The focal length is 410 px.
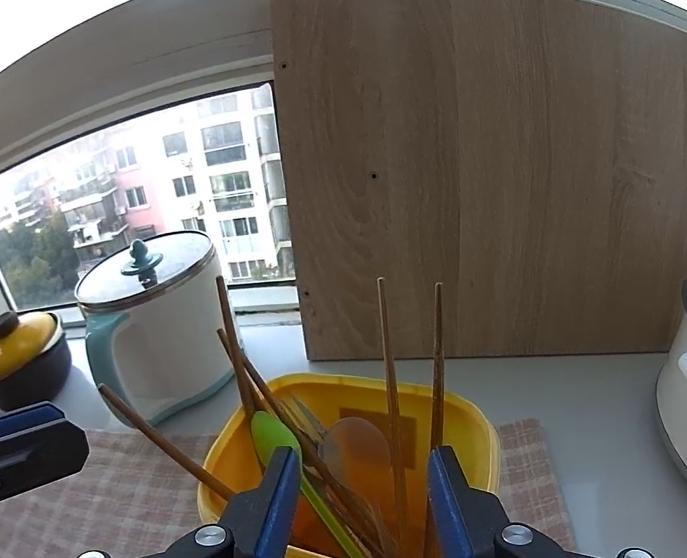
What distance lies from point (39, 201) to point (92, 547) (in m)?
0.556

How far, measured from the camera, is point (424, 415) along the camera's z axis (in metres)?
0.228

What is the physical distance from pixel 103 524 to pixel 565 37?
0.651m

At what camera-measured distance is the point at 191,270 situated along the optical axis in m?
0.387

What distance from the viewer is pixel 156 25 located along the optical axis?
37.4 cm

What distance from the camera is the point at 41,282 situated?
63.3cm

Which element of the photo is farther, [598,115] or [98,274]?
[98,274]

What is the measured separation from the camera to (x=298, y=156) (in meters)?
0.400

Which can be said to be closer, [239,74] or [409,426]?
[409,426]

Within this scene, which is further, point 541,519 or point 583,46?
point 583,46

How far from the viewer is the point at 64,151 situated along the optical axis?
515mm

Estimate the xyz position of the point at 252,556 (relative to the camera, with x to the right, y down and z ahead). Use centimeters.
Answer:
(-1.9, 5.3, 6.5)

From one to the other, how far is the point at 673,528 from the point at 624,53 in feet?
1.521

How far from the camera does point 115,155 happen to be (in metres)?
0.522

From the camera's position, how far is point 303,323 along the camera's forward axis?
0.462 metres

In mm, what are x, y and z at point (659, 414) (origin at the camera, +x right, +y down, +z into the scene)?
(306, 117, 297)

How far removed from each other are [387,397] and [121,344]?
0.260 meters

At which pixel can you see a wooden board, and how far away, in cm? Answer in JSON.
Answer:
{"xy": [506, 185], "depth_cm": 38.5}

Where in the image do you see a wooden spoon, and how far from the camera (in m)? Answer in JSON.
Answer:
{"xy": [366, 441], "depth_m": 0.216}

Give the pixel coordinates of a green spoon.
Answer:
(275, 438)
